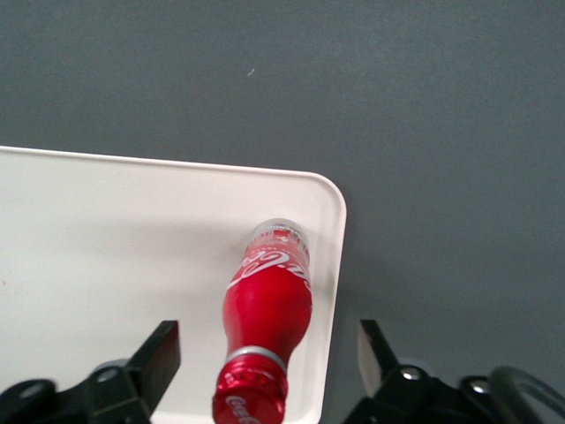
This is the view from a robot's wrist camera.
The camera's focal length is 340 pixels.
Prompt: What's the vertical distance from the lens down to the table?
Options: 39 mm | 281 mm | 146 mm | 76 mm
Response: 281 mm

